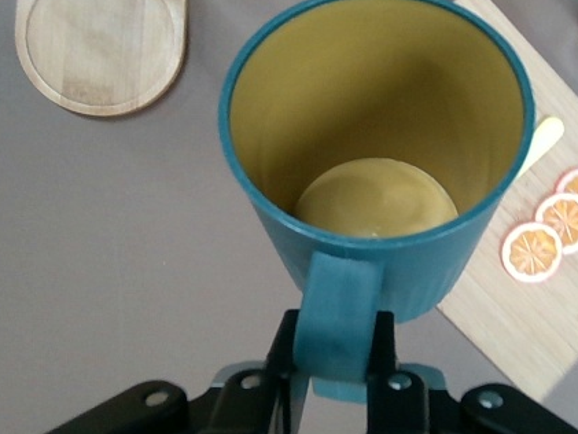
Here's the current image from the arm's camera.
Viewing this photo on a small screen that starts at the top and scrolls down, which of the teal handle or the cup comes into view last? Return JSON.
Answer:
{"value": "the teal handle"}
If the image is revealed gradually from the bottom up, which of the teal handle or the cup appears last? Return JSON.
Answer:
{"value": "the cup"}
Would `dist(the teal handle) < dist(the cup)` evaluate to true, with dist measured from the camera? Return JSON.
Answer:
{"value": "yes"}
